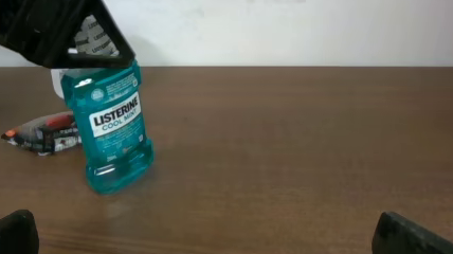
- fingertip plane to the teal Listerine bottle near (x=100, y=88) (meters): 0.217
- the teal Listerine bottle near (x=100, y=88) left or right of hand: left
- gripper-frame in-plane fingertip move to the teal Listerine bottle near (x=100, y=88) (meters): left by 0.093 / down by 0.046
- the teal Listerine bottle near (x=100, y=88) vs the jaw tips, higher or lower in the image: higher
